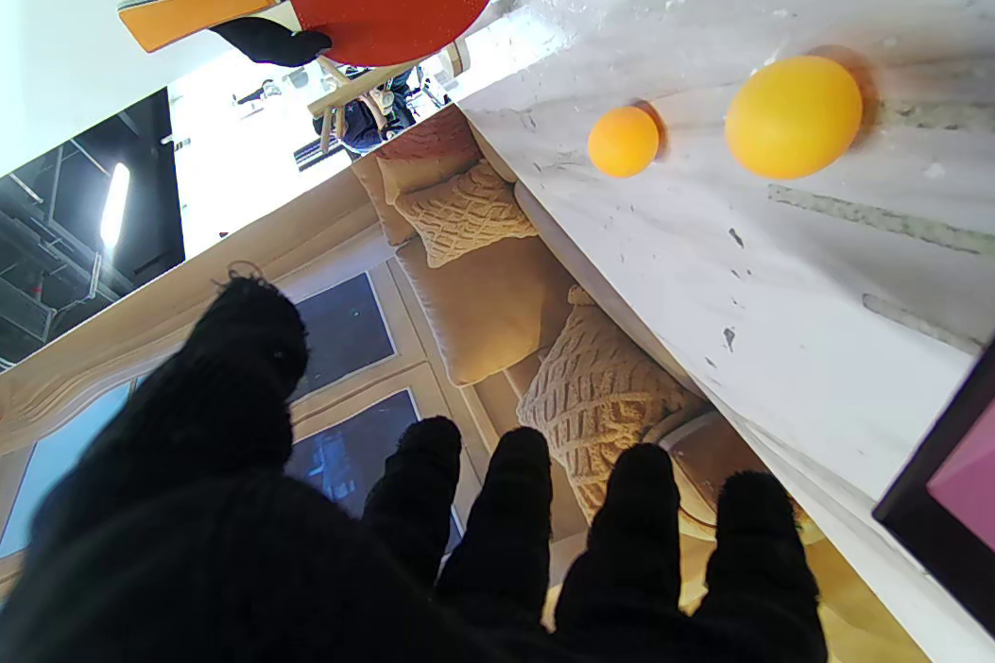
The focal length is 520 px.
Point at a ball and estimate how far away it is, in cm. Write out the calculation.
Location: (792, 123)
Endpoints: (768, 66), (819, 168)
Size in pixels = √((819 - 768)² + (168 - 66)²) = 114 px
Physical size ≈ 3.8 cm
Distance from the camera = focal length · physical size / size in pixels = 520 · 3.8 / 114 = 17.3 cm
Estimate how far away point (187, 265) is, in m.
1.005
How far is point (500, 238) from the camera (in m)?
0.804
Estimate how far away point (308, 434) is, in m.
0.680
